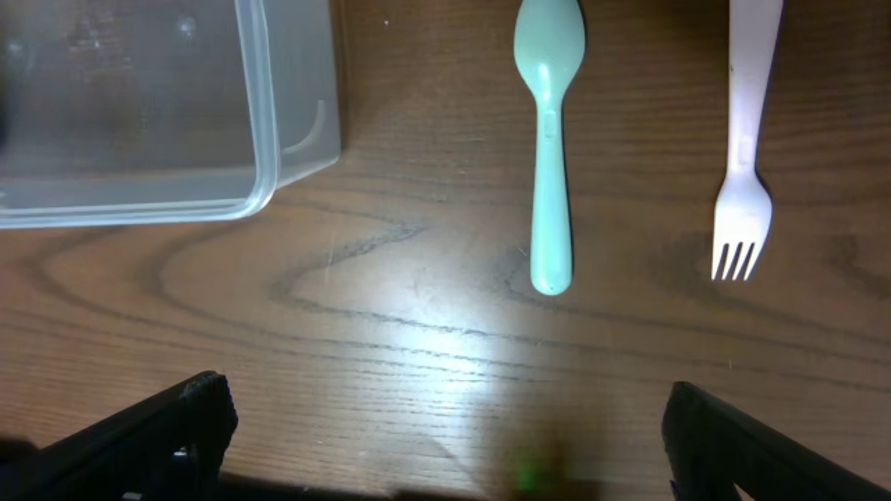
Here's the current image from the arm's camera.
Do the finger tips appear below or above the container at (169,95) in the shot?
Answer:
In the shot, the finger tips are below the container at (169,95).
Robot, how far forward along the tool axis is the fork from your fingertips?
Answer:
13.8 cm more.
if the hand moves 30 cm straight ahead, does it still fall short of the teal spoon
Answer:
nope
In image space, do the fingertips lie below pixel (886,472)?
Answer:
Nope.
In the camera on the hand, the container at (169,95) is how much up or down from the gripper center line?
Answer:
Go 4.4 cm up.
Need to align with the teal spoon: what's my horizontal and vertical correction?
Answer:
Shift 5.0 cm to the right and 7.4 cm up.
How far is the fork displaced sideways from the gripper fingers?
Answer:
14.8 cm to the right.
